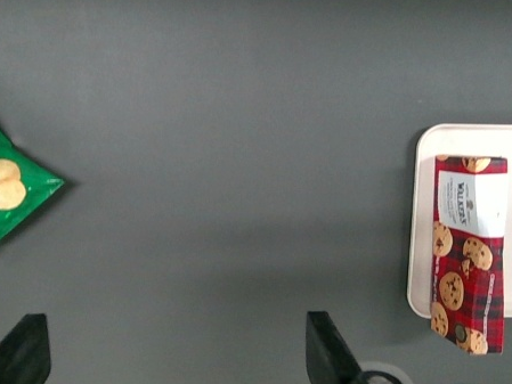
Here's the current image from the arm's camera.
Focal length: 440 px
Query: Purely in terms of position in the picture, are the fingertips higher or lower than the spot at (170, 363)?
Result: higher
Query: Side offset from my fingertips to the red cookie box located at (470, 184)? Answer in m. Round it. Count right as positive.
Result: 0.30
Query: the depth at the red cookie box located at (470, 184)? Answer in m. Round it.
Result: 0.48
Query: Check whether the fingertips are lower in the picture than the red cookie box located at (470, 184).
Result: yes
